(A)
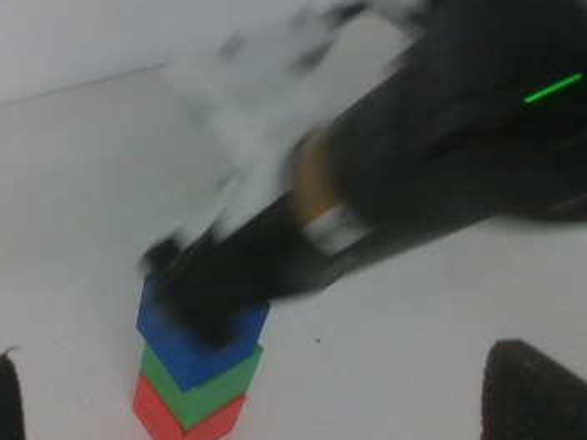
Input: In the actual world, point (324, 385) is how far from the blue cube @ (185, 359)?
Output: Approx. 0.175 m.
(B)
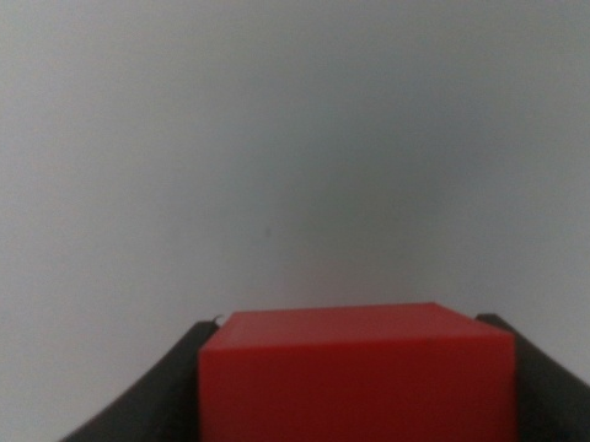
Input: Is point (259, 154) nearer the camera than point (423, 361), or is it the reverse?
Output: Point (423, 361).
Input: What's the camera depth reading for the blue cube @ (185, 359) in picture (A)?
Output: Approx. 0.405 m.
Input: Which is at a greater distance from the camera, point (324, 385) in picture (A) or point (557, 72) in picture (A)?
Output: Point (324, 385) in picture (A).
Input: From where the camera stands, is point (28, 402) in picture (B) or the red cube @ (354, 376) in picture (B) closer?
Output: The red cube @ (354, 376) in picture (B).
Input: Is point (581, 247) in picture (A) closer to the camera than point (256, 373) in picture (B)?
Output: No.
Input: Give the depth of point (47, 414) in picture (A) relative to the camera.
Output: Approx. 0.493 m.
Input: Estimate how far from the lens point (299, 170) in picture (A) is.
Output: Approx. 0.269 m.
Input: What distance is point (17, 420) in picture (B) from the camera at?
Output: Approx. 0.176 m.
